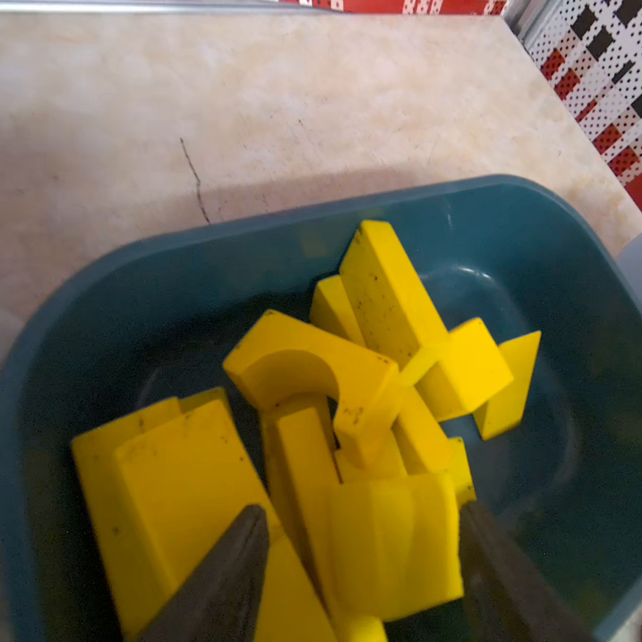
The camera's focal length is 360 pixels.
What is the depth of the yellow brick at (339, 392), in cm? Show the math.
Actual span: about 6.3 cm
Edge pixels: (242, 339), (392, 422)
Apparent span = sqrt((392 - 242)^2 + (422 - 339)^2) = 171 px
Depth = focal length * actual span / apparent span = 360 * 6.3 / 171 = 13.3 cm
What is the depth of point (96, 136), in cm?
19.2
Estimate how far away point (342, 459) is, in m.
0.129
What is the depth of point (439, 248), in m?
0.209
